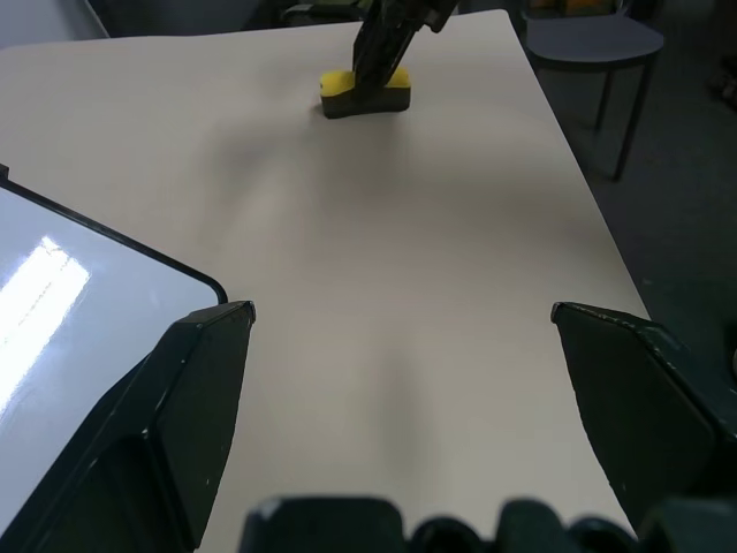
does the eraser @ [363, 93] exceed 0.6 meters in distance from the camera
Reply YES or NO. NO
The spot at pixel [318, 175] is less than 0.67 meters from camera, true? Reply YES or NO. YES
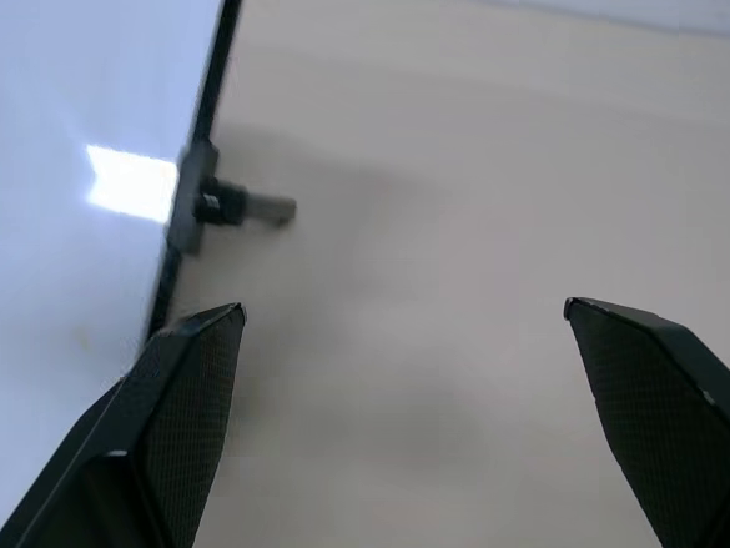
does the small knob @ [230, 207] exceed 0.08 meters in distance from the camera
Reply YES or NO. YES
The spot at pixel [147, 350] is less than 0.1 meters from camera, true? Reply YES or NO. YES
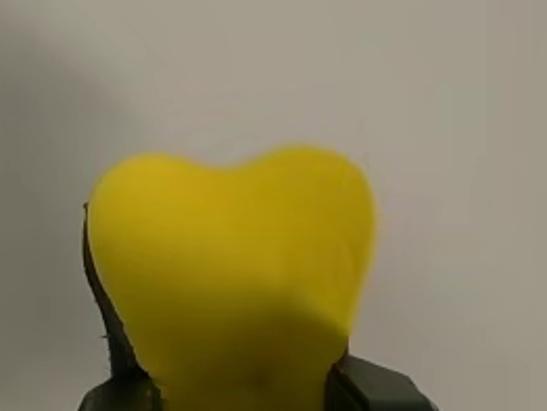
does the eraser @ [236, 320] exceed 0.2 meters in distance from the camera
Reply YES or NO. NO
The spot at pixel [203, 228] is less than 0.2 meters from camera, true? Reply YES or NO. YES
